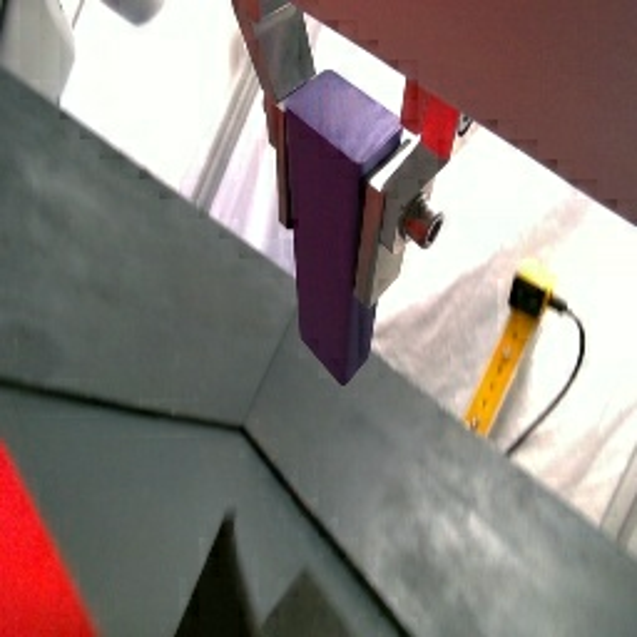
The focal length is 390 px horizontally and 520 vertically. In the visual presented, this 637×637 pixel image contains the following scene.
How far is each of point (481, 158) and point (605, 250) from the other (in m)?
0.206

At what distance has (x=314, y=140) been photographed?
0.376ft

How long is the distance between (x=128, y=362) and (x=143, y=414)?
0.043 meters

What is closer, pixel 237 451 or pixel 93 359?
pixel 93 359

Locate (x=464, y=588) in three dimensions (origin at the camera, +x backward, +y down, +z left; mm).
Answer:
(-359, 186, -142)

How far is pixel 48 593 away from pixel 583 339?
0.555 metres

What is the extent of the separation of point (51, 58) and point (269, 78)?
1.676 feet

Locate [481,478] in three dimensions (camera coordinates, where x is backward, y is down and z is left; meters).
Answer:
(-0.427, 0.131, -0.188)

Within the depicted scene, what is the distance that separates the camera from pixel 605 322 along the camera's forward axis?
0.503 meters

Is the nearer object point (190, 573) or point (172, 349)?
point (190, 573)

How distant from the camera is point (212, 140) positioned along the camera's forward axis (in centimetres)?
99.9

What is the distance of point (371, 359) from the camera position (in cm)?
54.9

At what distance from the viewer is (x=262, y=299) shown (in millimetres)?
566

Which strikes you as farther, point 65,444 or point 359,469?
point 359,469

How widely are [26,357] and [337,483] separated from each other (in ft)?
1.007

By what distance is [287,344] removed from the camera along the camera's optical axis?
1.895 feet

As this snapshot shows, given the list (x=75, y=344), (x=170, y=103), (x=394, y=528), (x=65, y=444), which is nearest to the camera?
(x=65, y=444)

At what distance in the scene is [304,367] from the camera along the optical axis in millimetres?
546

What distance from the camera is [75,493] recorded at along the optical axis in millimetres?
257

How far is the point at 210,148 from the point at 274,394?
2.171 ft

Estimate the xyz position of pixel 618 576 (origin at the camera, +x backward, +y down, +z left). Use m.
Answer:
(-0.359, 0.177, -0.285)

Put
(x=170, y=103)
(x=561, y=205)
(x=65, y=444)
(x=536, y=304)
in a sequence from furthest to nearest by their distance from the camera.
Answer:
(x=170, y=103) → (x=561, y=205) → (x=536, y=304) → (x=65, y=444)

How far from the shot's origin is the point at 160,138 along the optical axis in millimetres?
948
